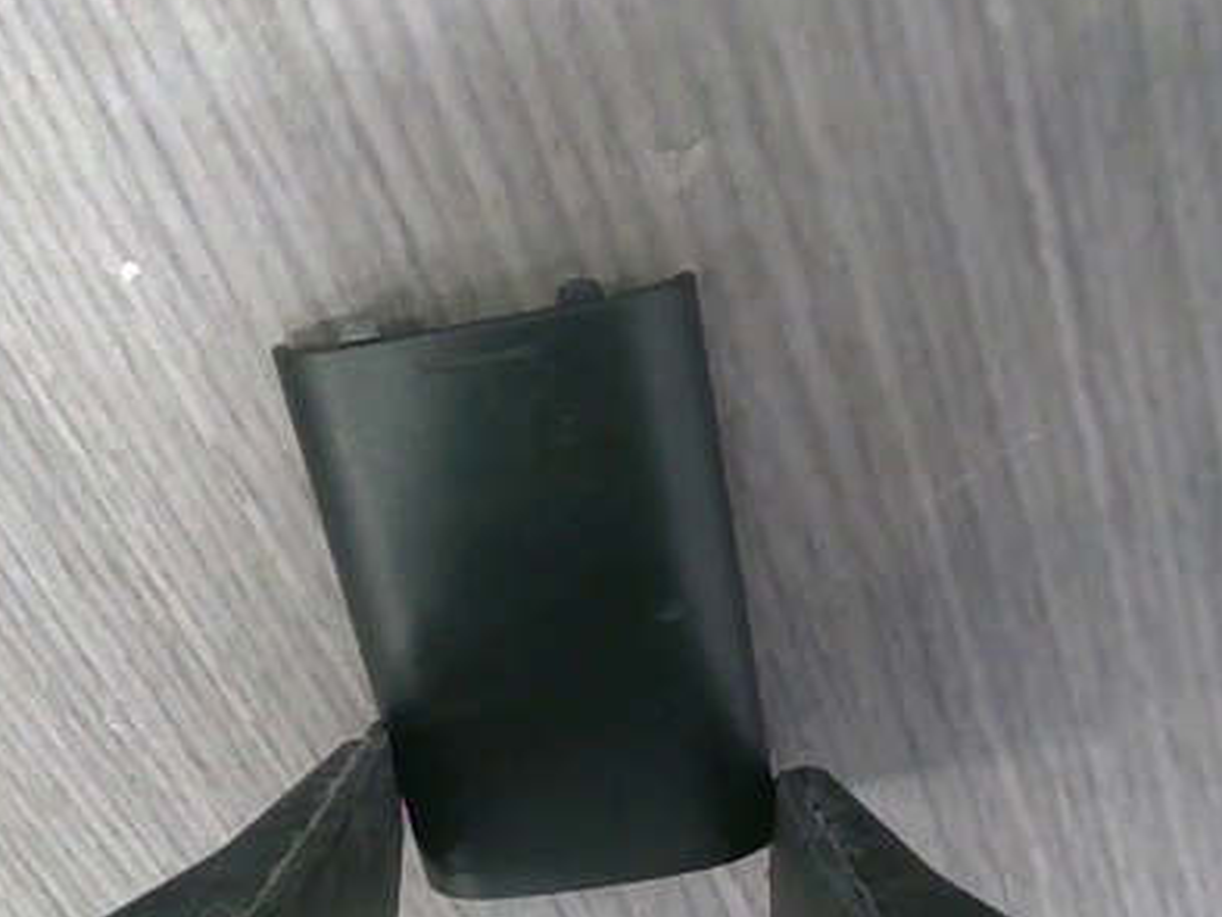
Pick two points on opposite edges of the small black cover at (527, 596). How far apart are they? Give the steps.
True span ≈ 3.8 cm
Edge pixels: (357, 630), (736, 556)
Span in the image = √((736 − 357)² + (630 − 556)²) = 386 px
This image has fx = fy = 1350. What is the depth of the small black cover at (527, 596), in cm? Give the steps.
Distance = focal length × true span / span in the image = 1350 × 3.8 / 386 = 13.3 cm
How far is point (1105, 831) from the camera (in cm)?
16.0
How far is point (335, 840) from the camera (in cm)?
11.4
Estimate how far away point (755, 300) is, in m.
0.13
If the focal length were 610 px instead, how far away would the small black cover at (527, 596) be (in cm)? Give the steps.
Distance = focal length × true span / span in the image = 610 × 3.8 / 386 = 6.0 cm
